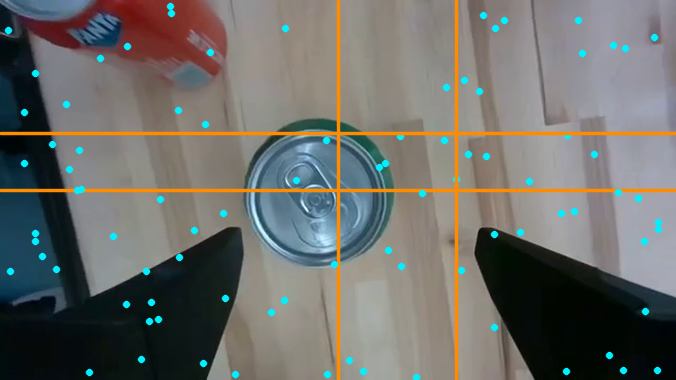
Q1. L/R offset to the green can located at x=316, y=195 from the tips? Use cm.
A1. left by 1.8 cm

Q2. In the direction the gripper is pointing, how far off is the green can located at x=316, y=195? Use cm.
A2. 2.8 cm

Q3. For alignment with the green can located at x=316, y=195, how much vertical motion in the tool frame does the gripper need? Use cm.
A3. up by 0.6 cm

